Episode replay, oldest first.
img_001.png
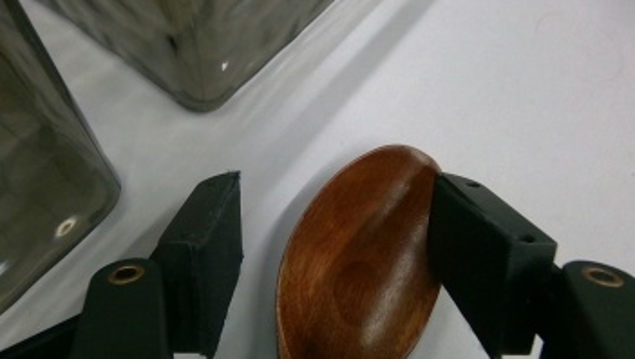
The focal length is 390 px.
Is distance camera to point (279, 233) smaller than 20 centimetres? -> yes
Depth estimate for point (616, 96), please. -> around 16.6 centimetres
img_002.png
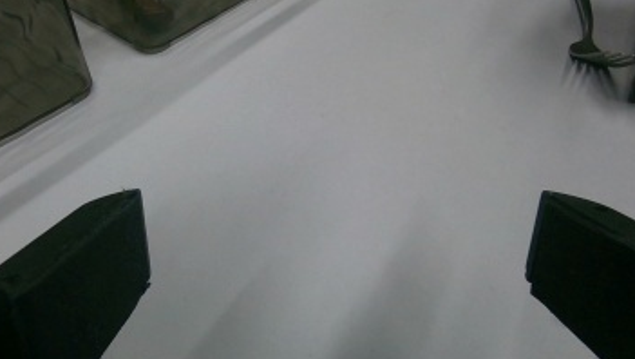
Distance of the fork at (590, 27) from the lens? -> around 29.1 centimetres
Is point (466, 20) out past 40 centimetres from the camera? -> no
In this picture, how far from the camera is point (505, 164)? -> around 19.4 centimetres
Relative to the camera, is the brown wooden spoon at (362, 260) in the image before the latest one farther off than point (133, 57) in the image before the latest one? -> no
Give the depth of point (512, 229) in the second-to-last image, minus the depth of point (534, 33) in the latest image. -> -20.8 centimetres
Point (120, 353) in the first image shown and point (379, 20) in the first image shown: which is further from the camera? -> point (379, 20) in the first image shown
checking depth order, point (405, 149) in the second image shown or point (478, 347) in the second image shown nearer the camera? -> point (478, 347) in the second image shown
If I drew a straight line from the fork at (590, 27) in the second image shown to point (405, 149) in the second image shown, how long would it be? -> around 21.0 centimetres
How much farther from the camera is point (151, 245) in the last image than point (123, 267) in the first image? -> 7.5 centimetres
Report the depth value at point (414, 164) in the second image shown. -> around 18.4 centimetres
